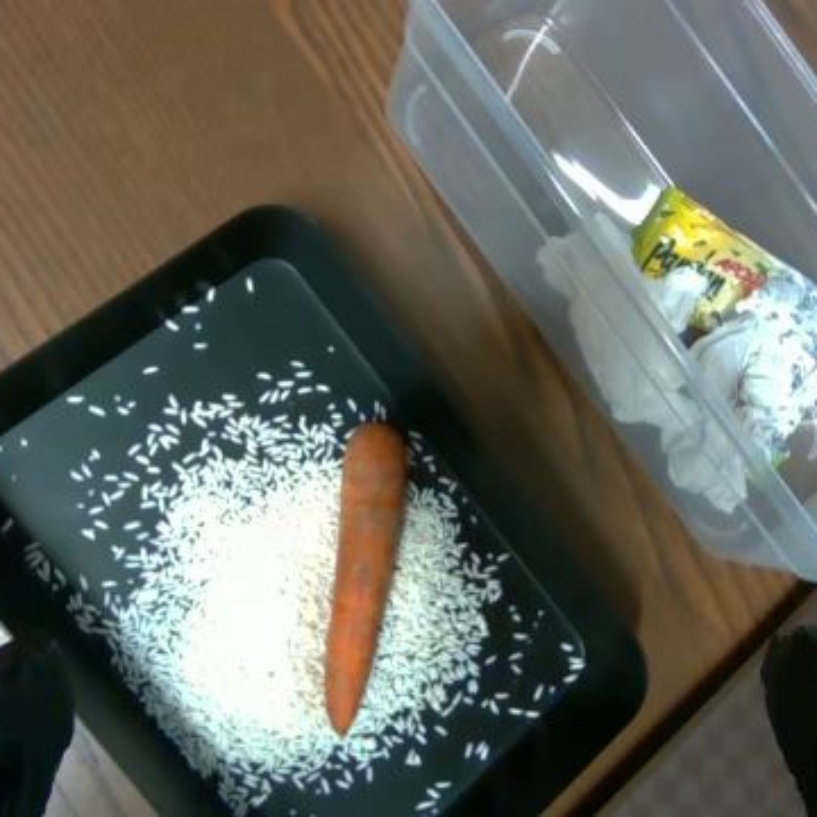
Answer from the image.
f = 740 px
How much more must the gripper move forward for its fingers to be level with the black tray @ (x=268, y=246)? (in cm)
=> 26.2 cm
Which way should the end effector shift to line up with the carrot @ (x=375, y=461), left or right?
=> left
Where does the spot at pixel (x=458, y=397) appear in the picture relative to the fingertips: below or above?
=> above
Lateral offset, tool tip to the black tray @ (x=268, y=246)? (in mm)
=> left: 66 mm
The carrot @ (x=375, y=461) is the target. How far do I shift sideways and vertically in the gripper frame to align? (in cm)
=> left: 1.6 cm and down: 8.5 cm
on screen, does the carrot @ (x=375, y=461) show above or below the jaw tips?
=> above
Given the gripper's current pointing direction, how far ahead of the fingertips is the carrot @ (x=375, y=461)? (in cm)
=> 20.1 cm
